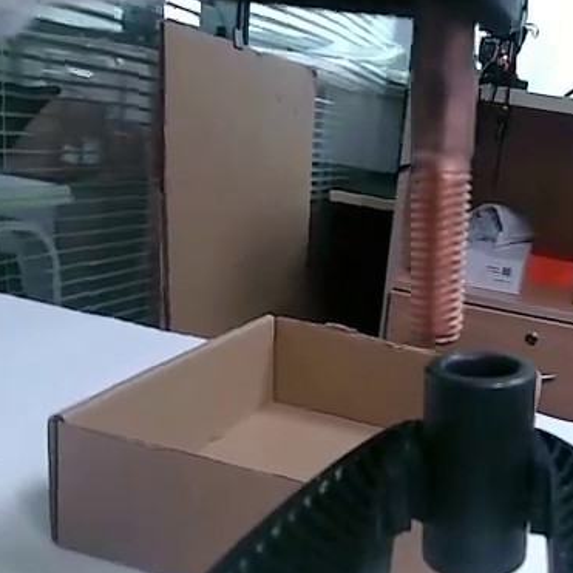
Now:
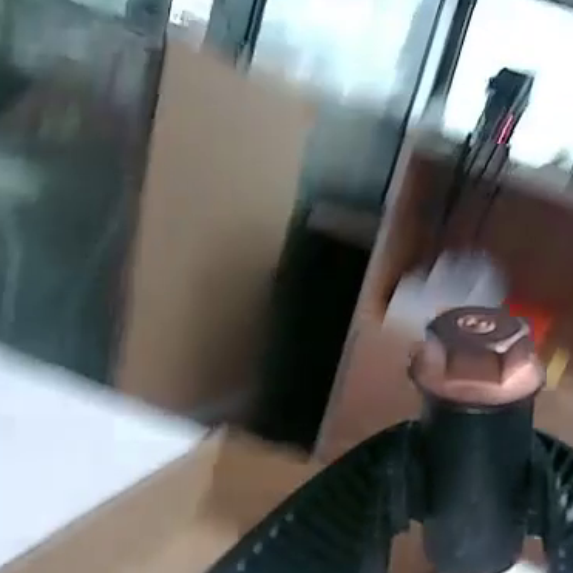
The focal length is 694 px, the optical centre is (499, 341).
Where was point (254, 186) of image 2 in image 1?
[271, 168]
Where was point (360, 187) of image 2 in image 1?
[375, 158]
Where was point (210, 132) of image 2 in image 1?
[220, 116]
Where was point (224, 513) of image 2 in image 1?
[286, 394]
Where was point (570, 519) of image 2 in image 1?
on the gripper
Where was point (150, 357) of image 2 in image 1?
hidden
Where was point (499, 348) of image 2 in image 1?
moved
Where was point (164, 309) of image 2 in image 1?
[207, 298]
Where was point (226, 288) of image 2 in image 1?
[262, 273]
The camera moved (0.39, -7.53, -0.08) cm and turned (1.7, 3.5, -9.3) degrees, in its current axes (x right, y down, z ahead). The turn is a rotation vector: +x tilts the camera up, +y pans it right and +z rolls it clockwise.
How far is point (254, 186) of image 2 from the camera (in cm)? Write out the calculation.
In image 1: (271, 168)
Lens distortion: small
With the camera's turn undone = (271, 168) rotated by (-1.7, -3.5, 9.3) degrees = (255, 148)
Shift in y = 148 - 186 = -38 px
Pixels from centre = 148 - 341 = -193 px
Depth = (focal length * move down - pixels from centre * move ahead) / shift = (694 * (-7.53) - (-193) * (-0.08)) / (-38) = (-5225.82 - 15.44) / (-38) = -5241.26 / (-38) = 137.9 cm
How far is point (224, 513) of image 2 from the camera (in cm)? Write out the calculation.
In image 1: (286, 394)
Lens distortion: small
With the camera's turn undone = (286, 394) rotated by (-1.7, -3.5, 9.3) degrees = (231, 377)
Shift in y = 377 - 513 = -136 px
Pixels from centre = 377 - 341 = 36 px
Depth = (focal length * move down - pixels from centre * move ahead) / shift = (694 * (-7.53) - 36 * (-0.08)) / (-136) = (-5225.82 - (-2.88)) / (-136) = -5222.94 / (-136) = 38.4 cm
